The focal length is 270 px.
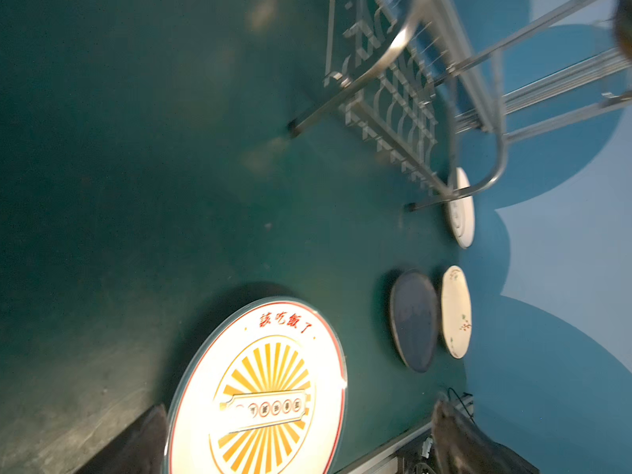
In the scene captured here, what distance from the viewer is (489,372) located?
2.274ft

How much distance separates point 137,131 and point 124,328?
0.438ft

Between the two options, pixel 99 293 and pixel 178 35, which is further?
pixel 178 35

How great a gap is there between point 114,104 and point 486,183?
1.591 feet

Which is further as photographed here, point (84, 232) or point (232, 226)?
point (232, 226)

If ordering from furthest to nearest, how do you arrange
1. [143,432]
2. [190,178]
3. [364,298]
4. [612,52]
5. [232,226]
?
1. [612,52]
2. [364,298]
3. [232,226]
4. [190,178]
5. [143,432]

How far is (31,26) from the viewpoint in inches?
6.41

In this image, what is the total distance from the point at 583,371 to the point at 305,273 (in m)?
0.69

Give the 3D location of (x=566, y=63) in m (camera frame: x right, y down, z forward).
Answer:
(0.568, -0.366, 0.692)

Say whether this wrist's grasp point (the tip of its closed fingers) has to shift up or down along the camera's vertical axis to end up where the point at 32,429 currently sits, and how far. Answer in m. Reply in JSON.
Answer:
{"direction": "down", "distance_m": 0.042}

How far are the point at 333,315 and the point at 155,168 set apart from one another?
24.0 cm

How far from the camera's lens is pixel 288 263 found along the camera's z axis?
11.23 inches

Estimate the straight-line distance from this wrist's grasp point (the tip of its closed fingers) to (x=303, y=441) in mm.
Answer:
222

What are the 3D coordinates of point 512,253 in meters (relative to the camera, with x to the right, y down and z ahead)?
(0.501, 0.044, 0.717)

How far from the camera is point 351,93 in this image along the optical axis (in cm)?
26.1

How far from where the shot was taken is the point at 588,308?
1.987 feet

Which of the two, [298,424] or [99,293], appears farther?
[298,424]

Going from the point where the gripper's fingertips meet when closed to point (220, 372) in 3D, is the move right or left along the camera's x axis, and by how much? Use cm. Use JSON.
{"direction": "left", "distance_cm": 7.2}

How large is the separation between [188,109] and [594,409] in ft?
2.90

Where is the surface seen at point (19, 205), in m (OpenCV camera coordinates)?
(-0.172, -0.018, 0.144)

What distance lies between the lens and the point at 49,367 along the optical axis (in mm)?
140

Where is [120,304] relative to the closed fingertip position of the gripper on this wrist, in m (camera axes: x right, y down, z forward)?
(-0.128, -0.017, 0.083)

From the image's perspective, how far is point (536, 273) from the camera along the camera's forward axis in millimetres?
676

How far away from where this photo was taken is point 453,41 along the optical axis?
575 millimetres

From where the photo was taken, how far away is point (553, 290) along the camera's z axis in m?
0.65

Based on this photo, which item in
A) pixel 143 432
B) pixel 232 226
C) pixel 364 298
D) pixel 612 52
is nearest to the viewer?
pixel 143 432

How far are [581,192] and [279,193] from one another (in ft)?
2.42
